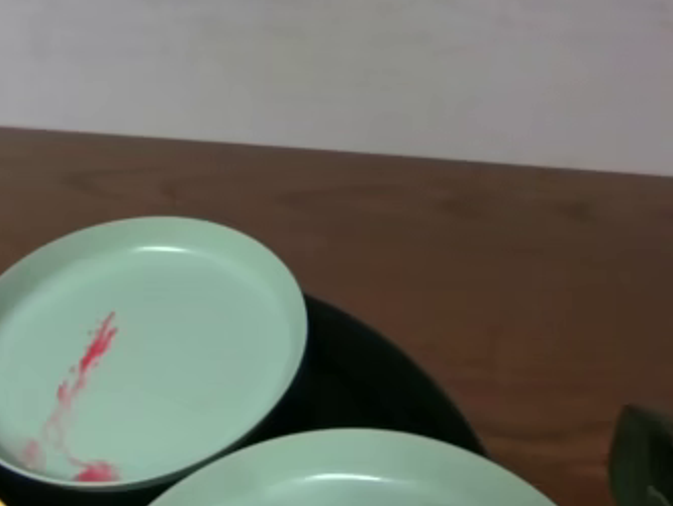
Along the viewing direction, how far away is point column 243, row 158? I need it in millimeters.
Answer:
607 mm or so.
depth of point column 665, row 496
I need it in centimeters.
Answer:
Around 8.8 cm.
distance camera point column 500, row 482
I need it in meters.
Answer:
Close to 0.264 m.
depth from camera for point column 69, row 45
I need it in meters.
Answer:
Estimated at 0.603 m.
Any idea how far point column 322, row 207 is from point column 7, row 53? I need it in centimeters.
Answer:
That's roughly 36.4 cm.
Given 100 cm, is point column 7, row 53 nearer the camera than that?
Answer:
Yes
